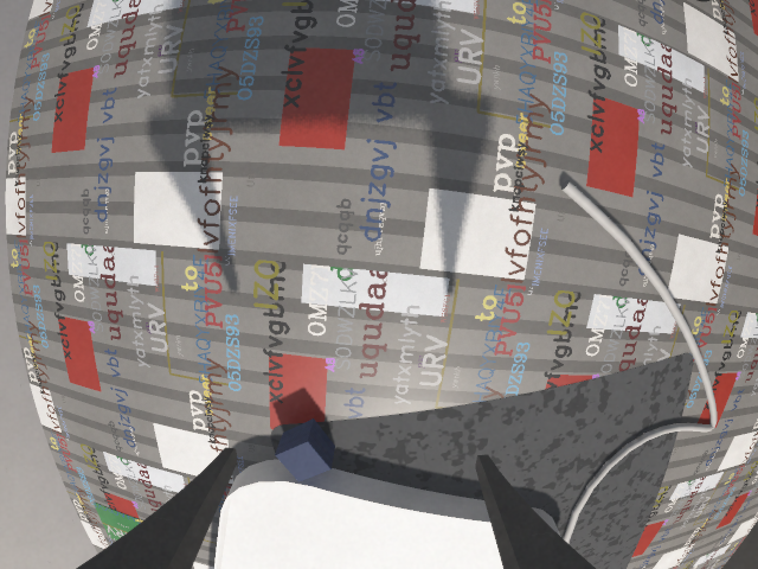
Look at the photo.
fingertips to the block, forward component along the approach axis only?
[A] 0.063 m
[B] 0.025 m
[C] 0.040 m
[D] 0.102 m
C
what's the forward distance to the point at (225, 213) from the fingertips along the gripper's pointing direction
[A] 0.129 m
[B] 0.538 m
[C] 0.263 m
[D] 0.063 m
D
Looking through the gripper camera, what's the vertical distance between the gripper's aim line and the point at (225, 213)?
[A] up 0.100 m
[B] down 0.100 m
A
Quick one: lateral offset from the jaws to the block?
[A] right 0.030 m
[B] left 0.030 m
B
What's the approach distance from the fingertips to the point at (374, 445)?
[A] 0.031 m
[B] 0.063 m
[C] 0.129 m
B
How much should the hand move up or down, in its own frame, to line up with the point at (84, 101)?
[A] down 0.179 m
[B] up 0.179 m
B
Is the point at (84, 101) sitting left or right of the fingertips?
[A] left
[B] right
A
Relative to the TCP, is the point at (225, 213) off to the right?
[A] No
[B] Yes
A
